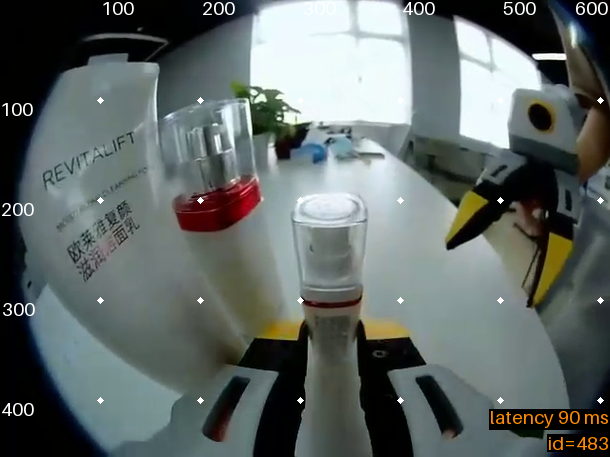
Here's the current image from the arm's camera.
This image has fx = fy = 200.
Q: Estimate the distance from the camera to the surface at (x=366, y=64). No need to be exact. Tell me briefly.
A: It's 60 in away.
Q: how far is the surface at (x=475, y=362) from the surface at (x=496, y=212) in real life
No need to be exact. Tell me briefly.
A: Straight line: 5 in.
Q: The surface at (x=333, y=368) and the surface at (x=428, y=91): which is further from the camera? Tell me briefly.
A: Probably the surface at (x=428, y=91).
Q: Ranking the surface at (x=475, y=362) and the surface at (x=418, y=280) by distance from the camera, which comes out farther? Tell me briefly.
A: The surface at (x=418, y=280) sits farther back.
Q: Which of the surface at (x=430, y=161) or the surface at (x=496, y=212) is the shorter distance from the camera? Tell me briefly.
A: The surface at (x=496, y=212), by the look of it.
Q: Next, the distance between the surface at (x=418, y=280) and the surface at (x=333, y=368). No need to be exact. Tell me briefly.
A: About 5 in.
